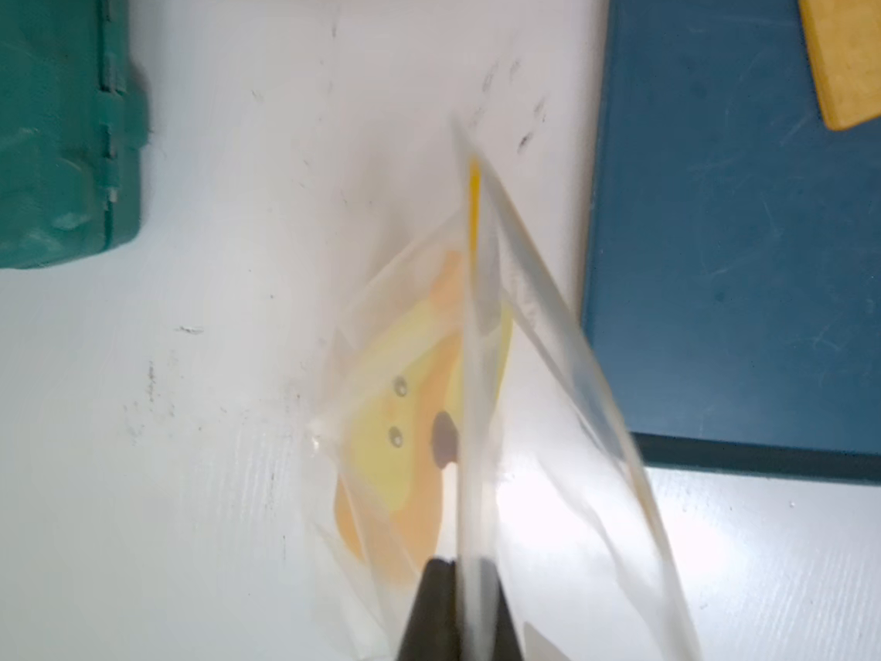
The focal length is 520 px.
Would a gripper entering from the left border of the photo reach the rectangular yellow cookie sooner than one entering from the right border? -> no
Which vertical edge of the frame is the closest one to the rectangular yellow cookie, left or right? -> right
